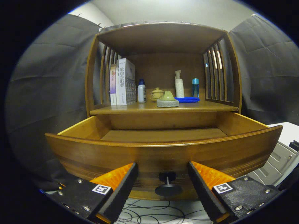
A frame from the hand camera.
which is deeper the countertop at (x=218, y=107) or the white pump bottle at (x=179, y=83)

The white pump bottle

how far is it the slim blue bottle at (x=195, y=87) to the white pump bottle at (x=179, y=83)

8.7 centimetres

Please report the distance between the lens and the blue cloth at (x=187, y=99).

49.0 centimetres

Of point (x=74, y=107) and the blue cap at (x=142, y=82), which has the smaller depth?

The blue cap at (x=142, y=82)

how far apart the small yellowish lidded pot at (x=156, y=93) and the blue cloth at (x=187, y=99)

15.8 centimetres

